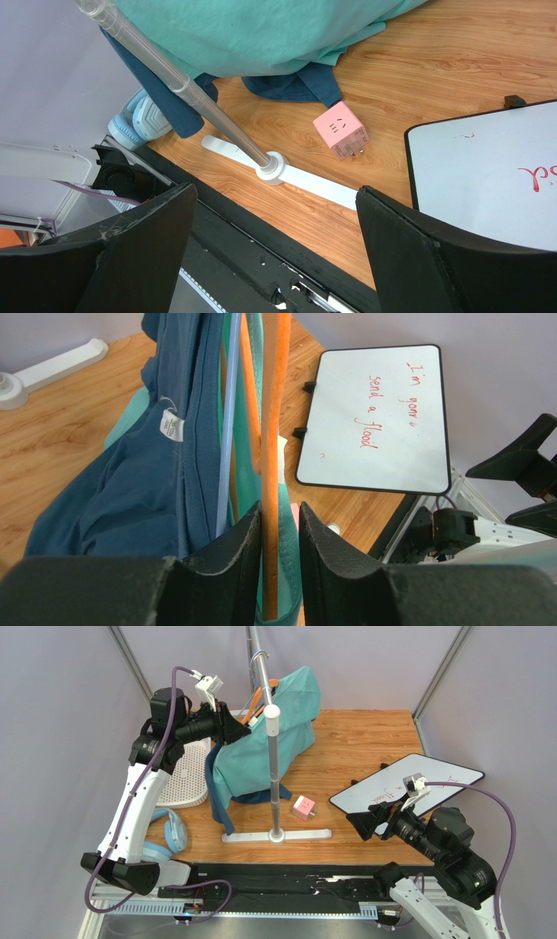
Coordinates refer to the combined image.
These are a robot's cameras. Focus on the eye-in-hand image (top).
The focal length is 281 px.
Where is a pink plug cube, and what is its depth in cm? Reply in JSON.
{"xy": [340, 138], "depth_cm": 41.7}
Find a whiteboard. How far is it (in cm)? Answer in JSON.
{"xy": [484, 177], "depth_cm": 27.8}
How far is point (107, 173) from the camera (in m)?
0.525
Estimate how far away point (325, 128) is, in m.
0.435
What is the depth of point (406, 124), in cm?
44.0
